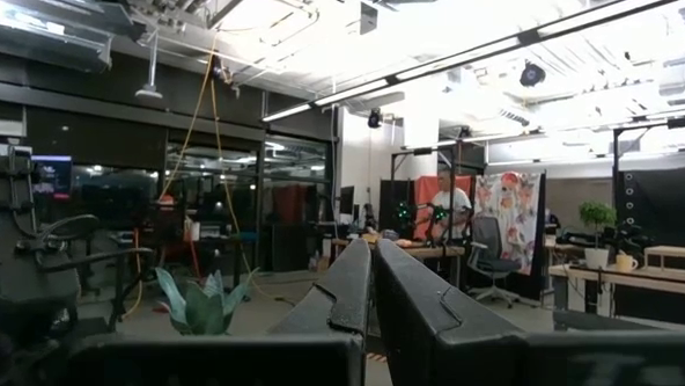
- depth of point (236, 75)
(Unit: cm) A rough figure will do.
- I'd estimate 486cm.
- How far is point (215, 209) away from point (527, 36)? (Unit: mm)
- That's roughly 3827mm.
